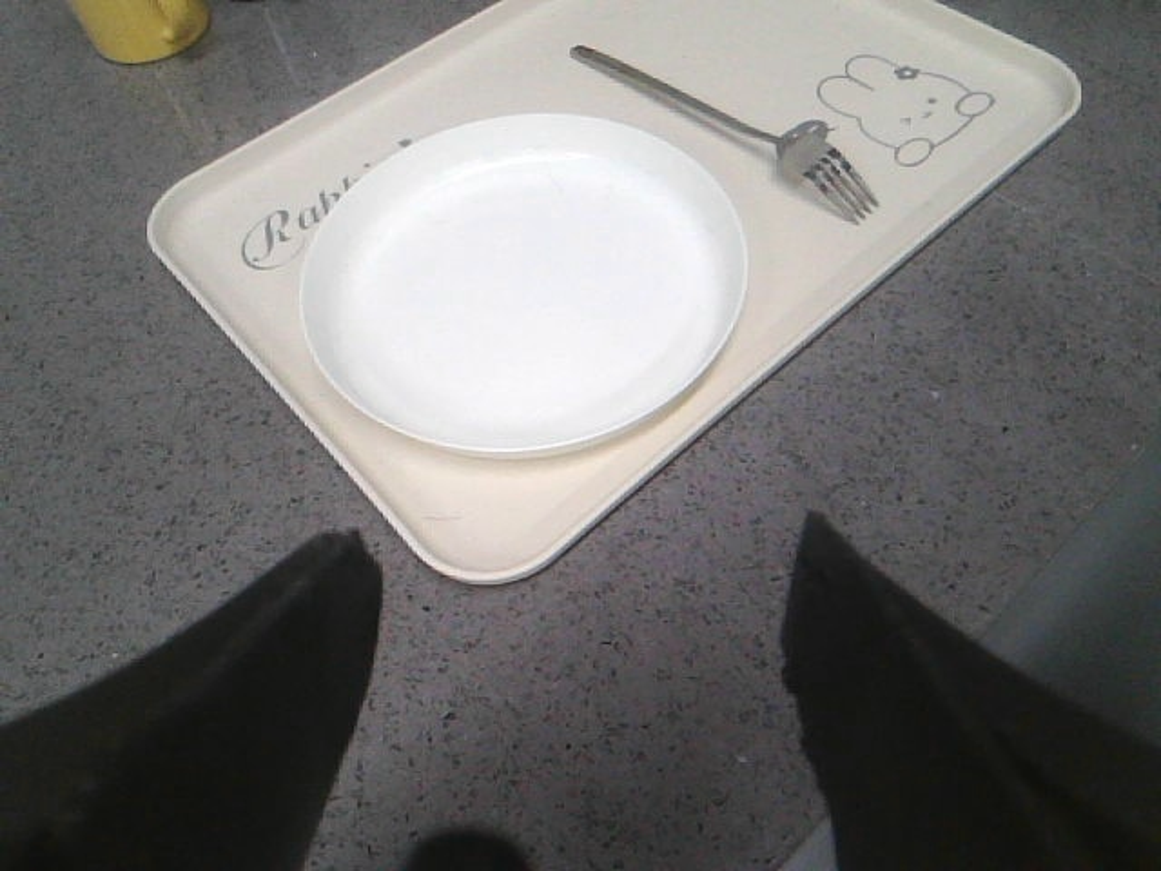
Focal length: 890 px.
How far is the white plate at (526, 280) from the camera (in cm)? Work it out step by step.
Physical size: about 18.0 cm
Edges: (302, 284), (744, 284)
Apparent size = 744 - 302 = 442 px
Distance = focal length * physical size / apparent size = 890 * 18.0 / 442 = 36.2 cm
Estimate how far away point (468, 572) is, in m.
0.30
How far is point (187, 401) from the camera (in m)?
0.36
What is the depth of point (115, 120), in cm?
47.2
